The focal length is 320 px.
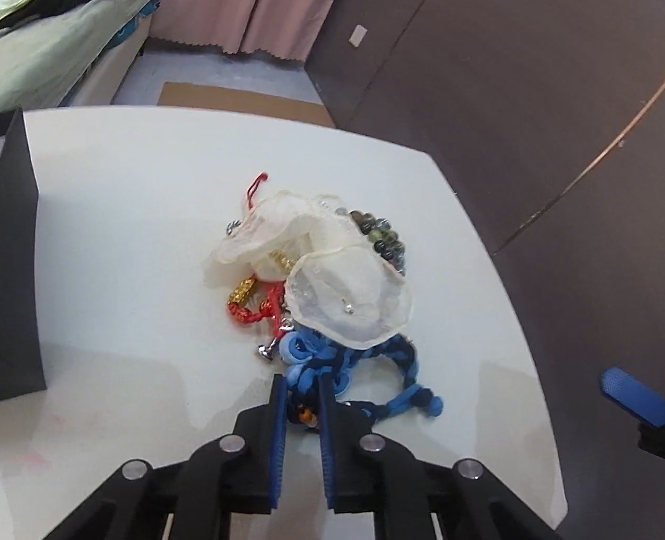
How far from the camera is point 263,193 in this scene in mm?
191

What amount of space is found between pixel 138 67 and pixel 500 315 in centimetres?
154.3

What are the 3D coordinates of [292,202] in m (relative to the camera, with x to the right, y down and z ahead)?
(-0.019, -0.034, 0.157)

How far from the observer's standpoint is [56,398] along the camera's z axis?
8.3cm

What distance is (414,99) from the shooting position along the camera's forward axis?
32.62 inches

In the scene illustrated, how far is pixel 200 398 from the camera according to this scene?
4.45 inches

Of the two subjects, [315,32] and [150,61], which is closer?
[150,61]

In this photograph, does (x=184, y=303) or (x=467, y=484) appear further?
(x=184, y=303)

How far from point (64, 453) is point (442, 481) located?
131 mm

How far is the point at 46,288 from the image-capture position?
10.3 cm

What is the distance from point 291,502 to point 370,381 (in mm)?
70

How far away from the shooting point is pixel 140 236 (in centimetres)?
14.0

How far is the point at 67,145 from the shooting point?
0.480 ft

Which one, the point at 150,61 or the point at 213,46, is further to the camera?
the point at 213,46

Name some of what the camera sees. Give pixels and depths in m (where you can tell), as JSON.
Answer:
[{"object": "white gauze pouch", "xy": [344, 297], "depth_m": 0.137}, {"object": "red cord bracelet", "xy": [249, 310]}, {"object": "dark bead bracelet", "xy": [381, 239]}, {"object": "dark wall", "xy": [511, 98], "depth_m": 0.555}, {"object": "black box", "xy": [9, 266]}, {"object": "blue braided bracelet", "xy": [385, 365]}]

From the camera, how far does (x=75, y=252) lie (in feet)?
0.388

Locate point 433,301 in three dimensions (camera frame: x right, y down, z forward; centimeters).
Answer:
(6.6, 1.9, 20.2)

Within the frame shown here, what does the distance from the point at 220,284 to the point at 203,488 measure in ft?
0.338
